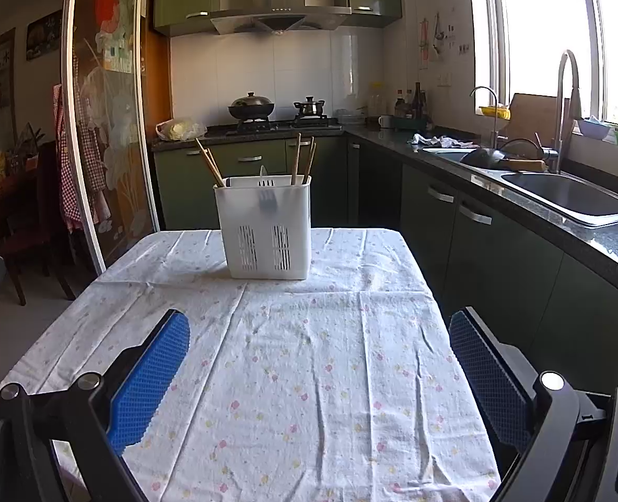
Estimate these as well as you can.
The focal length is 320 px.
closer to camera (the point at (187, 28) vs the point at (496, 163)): The point at (496, 163)
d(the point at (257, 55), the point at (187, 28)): 23 inches
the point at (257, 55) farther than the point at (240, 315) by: 66 inches
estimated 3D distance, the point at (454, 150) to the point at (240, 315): 43 inches
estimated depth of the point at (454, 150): 45 inches
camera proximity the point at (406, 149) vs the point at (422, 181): The point at (422, 181)
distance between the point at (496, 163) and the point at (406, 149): 16 inches
